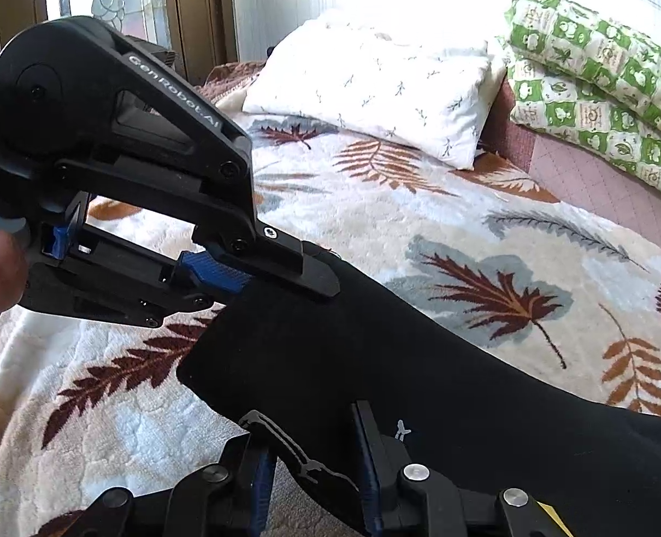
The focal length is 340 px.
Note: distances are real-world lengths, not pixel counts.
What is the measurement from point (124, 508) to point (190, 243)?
0.23m

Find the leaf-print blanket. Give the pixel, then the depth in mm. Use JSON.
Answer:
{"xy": [495, 230], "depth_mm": 306}

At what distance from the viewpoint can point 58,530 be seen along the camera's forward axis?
79 millimetres

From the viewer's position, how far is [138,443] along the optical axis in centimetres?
12.8

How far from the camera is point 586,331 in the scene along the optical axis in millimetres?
208

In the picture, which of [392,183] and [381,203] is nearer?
[381,203]

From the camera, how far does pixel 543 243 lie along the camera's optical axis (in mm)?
299

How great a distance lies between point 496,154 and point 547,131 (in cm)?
9.5

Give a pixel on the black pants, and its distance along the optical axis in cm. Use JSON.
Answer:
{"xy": [413, 373], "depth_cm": 13.2}

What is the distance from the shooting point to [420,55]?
16.70 inches

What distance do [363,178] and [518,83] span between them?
281mm

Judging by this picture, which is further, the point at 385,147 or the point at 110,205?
the point at 385,147

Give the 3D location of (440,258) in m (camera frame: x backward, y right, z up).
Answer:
(-0.266, 0.089, 0.010)

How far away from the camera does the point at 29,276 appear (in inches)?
3.89

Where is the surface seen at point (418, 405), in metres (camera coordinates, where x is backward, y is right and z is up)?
(-0.124, 0.036, -0.054)

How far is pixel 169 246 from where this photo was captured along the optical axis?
0.837ft

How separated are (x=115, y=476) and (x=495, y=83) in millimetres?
630

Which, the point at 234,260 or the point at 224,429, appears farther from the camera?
the point at 224,429

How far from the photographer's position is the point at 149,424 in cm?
13.8
